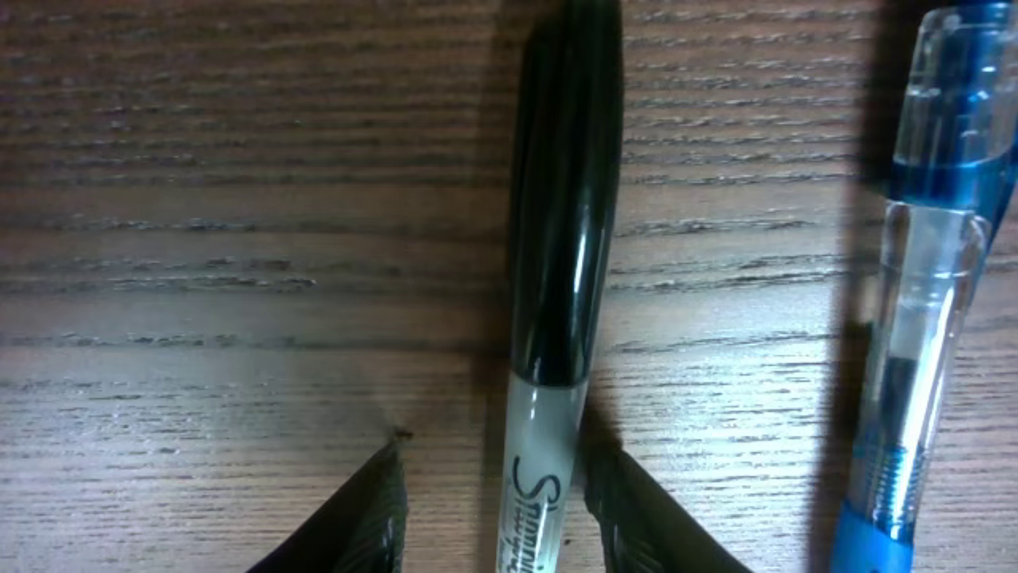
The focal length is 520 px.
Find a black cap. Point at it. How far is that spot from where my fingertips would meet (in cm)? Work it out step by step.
Where the fingertips would meet: pixel (503, 474), depth ≈ 9.5 cm
Black cap: pixel (570, 88), depth ≈ 6.6 cm
Forward = object depth − fingertip depth = 6.6 − 9.5 = -2.9 cm
Right of the fingertips ≈ 0.9 cm
Down from the fingertips ≈ -6.0 cm
Straight-line distance = √(forward² + right² + down²) = √((-2.9)² + 0.9² + (-6.0)²) = 6.7 cm
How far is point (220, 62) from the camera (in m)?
0.072
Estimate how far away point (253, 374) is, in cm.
9.1
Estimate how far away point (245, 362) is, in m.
0.090
